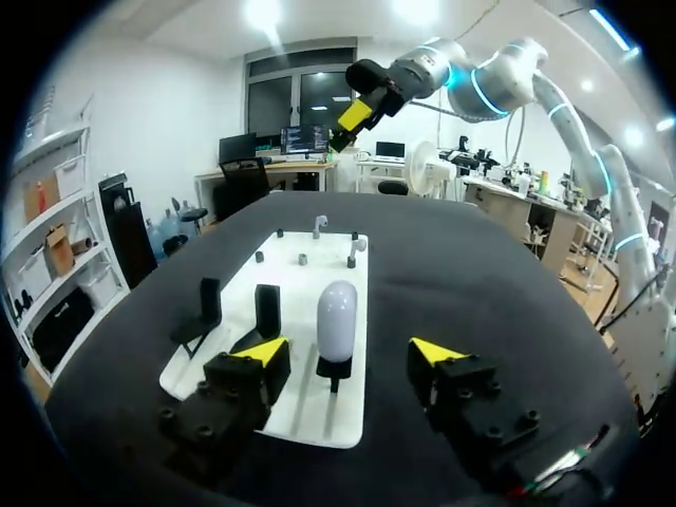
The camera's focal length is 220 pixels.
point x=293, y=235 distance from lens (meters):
0.36
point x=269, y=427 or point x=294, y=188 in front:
point x=269, y=427
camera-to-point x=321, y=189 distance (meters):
2.14
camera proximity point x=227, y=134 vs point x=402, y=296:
point x=402, y=296
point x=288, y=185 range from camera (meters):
2.24
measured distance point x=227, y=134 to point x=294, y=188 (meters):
1.56
